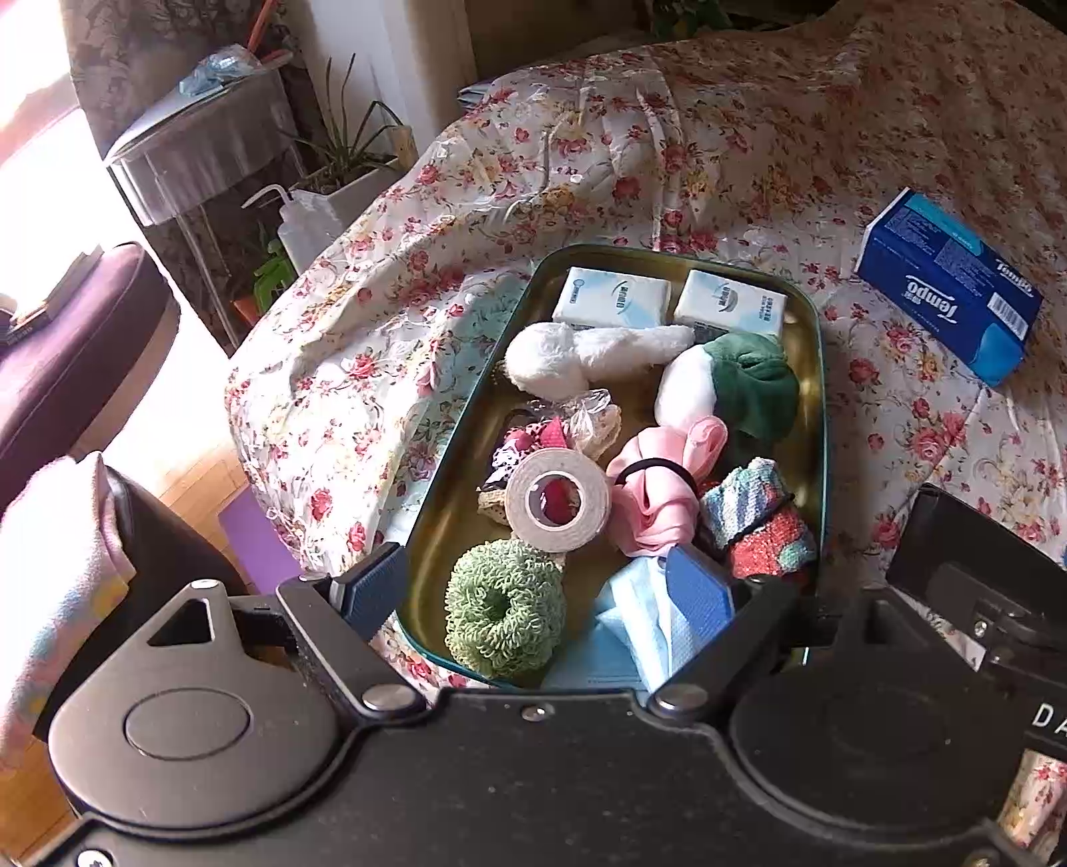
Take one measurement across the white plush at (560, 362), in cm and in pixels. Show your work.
True size ≈ 8.9 cm
Opposite edges: (505, 361), (659, 364)
Apparent size = √((659 − 505)² + (364 − 361)²) = 154 px
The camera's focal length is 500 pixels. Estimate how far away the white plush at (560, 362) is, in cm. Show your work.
Depth = focal length × true size / apparent size = 500 × 8.9 / 154 = 28.9 cm
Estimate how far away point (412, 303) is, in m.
0.38
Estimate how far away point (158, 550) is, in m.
0.43
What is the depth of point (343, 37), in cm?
46.9
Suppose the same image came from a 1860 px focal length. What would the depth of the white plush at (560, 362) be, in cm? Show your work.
Depth = focal length × true size / apparent size = 1860 × 8.9 / 154 = 107.5 cm
